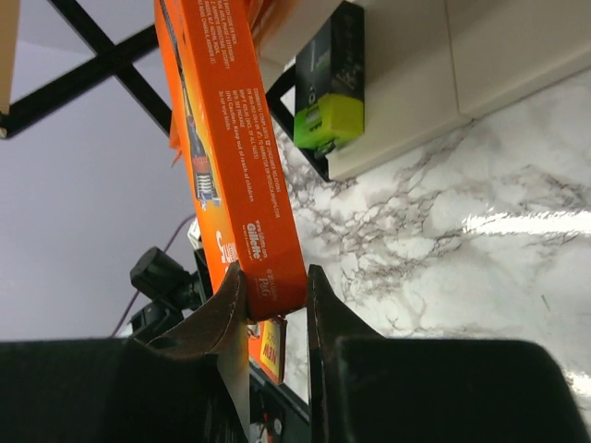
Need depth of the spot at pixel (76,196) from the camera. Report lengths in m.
0.864
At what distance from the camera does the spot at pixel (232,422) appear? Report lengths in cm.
6.9
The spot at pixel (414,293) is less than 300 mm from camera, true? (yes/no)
no
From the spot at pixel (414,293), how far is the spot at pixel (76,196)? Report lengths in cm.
81.4
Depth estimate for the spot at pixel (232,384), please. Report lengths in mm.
63
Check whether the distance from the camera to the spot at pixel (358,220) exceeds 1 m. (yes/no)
no
